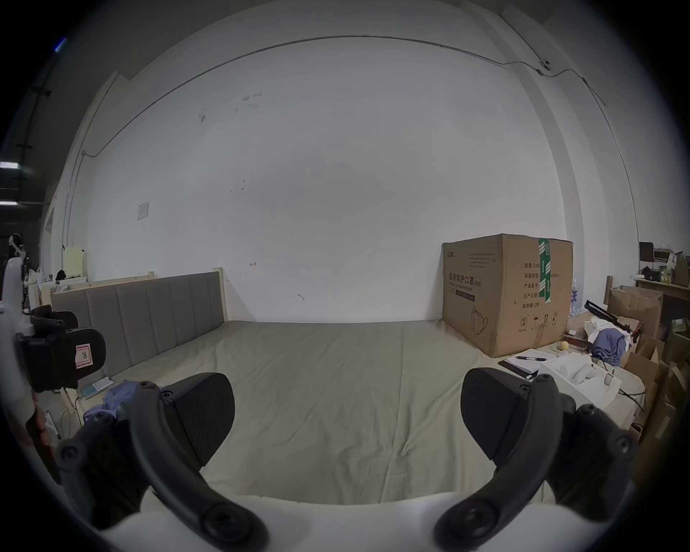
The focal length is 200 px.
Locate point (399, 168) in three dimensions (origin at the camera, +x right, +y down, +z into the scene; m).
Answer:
(0.357, -0.710, 1.198)

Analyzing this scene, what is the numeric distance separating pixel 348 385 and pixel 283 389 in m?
0.204

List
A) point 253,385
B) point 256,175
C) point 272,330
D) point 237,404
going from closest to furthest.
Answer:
point 237,404, point 253,385, point 272,330, point 256,175

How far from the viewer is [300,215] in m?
1.256

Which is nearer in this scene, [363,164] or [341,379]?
[341,379]

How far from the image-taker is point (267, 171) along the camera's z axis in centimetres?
124.2

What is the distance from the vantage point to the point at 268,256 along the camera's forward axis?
1287 millimetres

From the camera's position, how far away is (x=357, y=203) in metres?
1.233

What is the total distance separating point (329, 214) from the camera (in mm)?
1247

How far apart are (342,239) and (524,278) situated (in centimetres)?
100.3

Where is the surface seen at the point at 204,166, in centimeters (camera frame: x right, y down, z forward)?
(-115.0, -90.2, 125.9)

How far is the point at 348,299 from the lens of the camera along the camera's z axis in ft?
4.201

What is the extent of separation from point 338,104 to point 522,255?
1523 millimetres

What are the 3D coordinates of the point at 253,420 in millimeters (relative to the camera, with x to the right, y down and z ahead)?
(-232, 365, 403)

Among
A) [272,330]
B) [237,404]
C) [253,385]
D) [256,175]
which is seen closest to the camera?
[237,404]

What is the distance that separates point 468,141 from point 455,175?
35.7cm

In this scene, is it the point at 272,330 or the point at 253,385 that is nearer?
the point at 253,385

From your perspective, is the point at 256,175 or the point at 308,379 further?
the point at 256,175

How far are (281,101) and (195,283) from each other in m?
1.501

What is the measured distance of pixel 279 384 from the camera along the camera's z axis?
1.901ft

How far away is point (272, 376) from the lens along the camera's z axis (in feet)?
2.047

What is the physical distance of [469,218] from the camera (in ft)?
3.892

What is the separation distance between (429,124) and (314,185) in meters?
0.977
